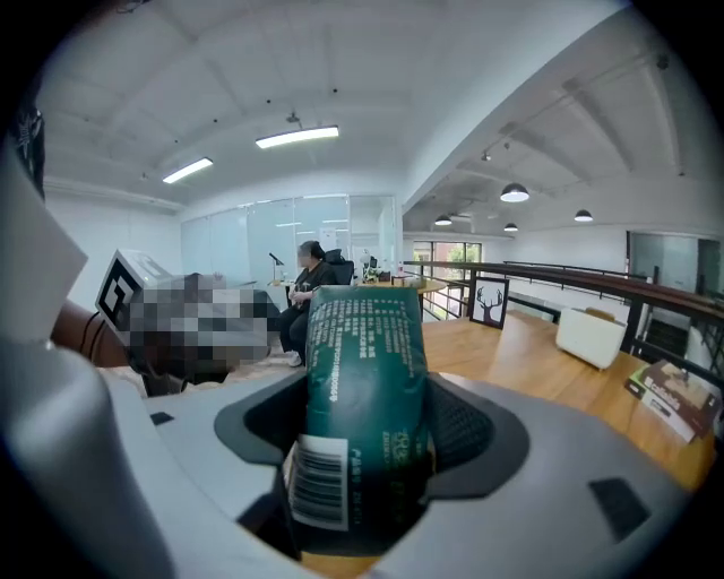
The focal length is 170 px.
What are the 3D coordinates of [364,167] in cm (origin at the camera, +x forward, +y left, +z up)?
(306.2, -3.5, 251.9)

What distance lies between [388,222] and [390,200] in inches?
17.98

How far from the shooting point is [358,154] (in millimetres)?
3005

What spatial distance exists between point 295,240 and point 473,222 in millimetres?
5482

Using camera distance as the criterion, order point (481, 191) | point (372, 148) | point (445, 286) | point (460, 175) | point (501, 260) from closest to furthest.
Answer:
point (445, 286), point (372, 148), point (460, 175), point (481, 191), point (501, 260)

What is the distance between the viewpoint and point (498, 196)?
13.892 ft

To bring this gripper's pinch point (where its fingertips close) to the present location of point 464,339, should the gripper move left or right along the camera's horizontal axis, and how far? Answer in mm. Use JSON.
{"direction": "right", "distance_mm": 362}

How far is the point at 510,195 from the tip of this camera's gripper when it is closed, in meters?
3.56

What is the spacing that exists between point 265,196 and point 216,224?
1.44 metres

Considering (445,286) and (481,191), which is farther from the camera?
(481,191)

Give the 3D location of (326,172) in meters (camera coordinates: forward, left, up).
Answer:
(3.065, 0.753, 2.435)

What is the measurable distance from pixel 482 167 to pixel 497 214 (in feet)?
8.08

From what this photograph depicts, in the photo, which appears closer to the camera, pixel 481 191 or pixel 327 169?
pixel 327 169

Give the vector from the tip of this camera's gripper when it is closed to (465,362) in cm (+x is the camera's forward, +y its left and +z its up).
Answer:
(31.0, -29.2, -14.6)

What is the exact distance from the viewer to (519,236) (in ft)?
15.53

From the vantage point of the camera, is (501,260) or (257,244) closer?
(257,244)

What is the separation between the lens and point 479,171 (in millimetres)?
3301

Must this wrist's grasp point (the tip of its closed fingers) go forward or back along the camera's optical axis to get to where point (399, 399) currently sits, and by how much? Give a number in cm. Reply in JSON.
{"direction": "back", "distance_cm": 3.0}

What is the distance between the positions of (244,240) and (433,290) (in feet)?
12.69

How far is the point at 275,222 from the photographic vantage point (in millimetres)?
3236

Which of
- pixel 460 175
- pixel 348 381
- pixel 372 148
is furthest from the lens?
pixel 460 175

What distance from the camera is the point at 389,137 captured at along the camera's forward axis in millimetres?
2657

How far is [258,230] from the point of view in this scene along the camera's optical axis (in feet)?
10.65

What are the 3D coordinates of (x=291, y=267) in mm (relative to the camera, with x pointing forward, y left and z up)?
(3386, 1490, 491)

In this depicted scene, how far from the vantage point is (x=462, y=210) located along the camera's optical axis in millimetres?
4921

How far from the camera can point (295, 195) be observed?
10.289 feet

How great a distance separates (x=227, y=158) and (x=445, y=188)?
19.021 ft
